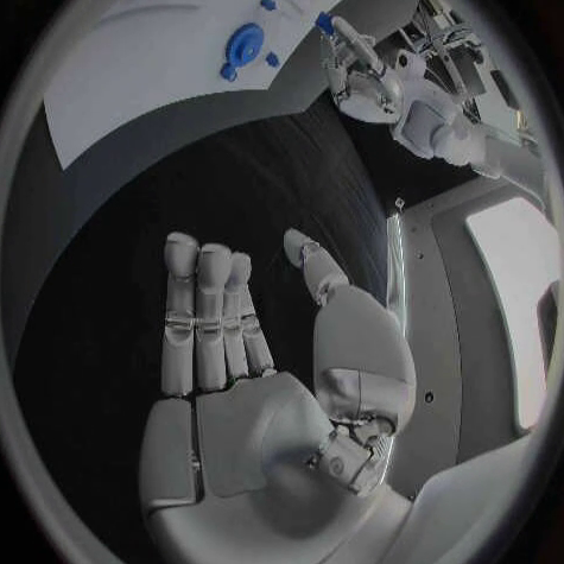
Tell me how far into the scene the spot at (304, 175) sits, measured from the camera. From the viewpoint of this photo, the spot at (304, 175) is 102.2 cm away.
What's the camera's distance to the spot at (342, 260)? From where the picture was taken, the spot at (342, 260) is about 117.3 cm away.
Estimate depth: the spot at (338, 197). The distance from the camera to the spot at (338, 197) is 133.2 cm.
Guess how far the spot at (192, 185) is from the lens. The camera is separated from the spot at (192, 185) by 51.3 cm.
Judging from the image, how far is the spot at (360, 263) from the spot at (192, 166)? The vector from the spot at (360, 263) to the spot at (192, 166) has a length of 143.1 cm.
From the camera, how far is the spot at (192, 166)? The depth at the spot at (192, 166) is 51.8 cm.
